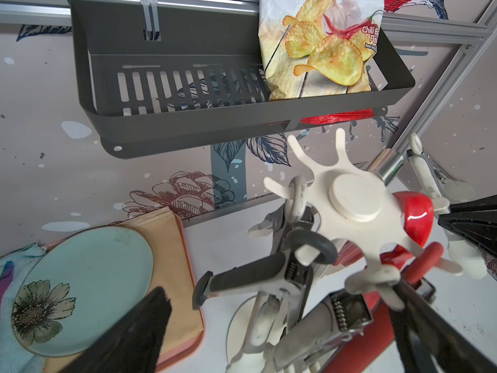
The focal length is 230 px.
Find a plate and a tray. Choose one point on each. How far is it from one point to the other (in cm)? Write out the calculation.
Plate: pixel (85, 284), depth: about 39.8 cm
Tray: pixel (157, 68), depth: about 26.4 cm
Offset in the image plane: about 36.0 cm
Depth offset = 39.8 - 26.4 = 13.4 cm
Distance = sqrt(offset in the image plane^2 + depth offset^2) = sqrt(36.0^2 + 13.4^2) = 38.4 cm
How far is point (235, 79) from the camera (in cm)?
29.7
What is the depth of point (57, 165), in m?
0.355
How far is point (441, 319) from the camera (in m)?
0.071
